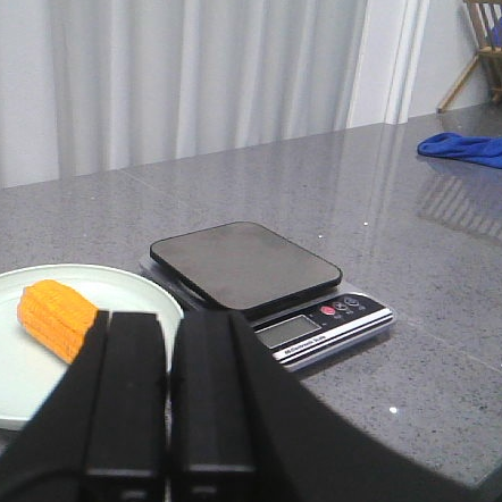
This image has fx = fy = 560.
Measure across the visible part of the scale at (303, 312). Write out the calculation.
Actual size ≈ 19.9 cm
Edge pixels: (174, 236), (357, 344)
Apparent size = √((357 − 174)² + (344 − 236)²) = 212 px
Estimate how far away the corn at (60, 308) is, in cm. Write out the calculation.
Actual size ≈ 4.5 cm
Edge pixels: (37, 338), (74, 291)
Apparent size = √((74 − 37)² + (338 − 291)²) = 60 px
Depth = focal length × actual size / apparent size = 560 × 4.5 / 60 = 42.0 cm
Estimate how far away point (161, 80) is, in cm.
89.4
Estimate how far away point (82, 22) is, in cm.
78.7
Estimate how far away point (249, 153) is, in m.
0.990
